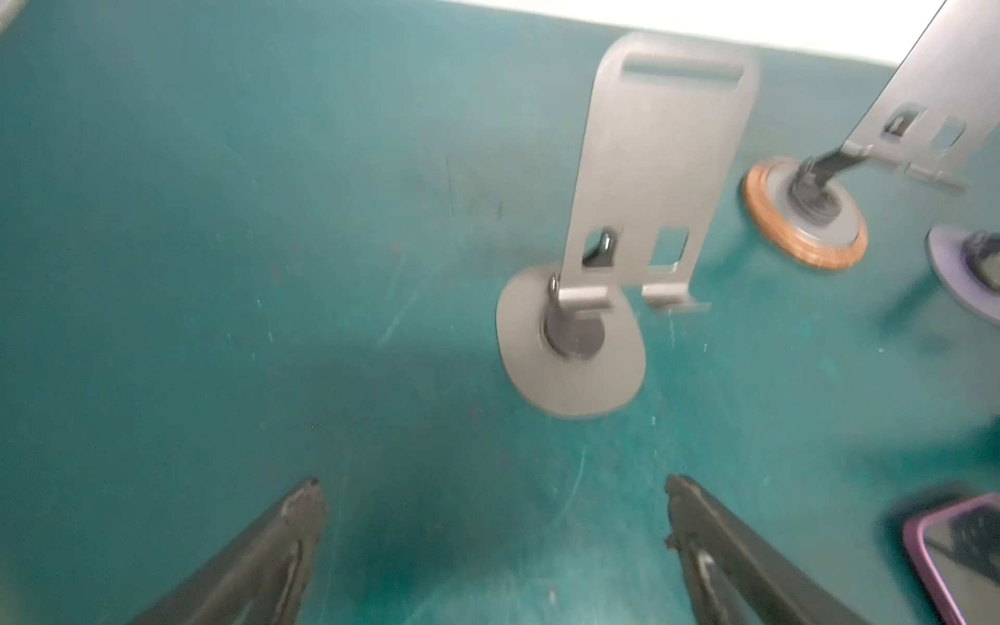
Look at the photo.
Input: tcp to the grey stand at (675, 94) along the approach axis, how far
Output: About 6.3 cm along the axis.
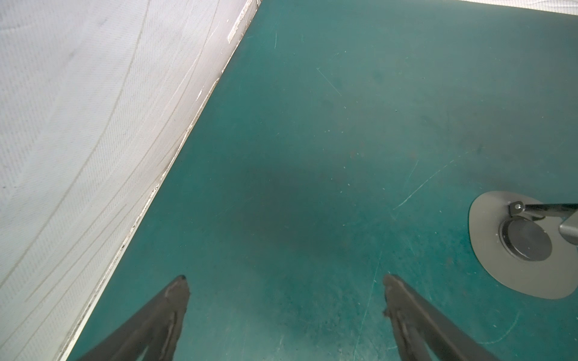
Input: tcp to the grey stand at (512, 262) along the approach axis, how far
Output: About 6.1 cm along the axis.
